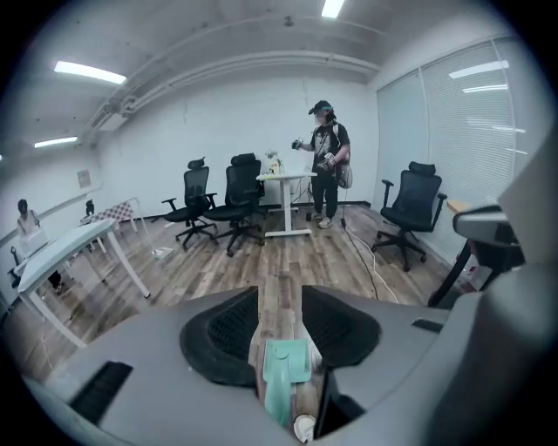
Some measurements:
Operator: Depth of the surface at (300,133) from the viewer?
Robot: 2.12 m
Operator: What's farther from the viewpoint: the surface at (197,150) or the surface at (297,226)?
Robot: The surface at (197,150)
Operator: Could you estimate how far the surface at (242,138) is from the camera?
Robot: 2.16 m
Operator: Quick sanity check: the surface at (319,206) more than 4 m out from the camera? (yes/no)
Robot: No
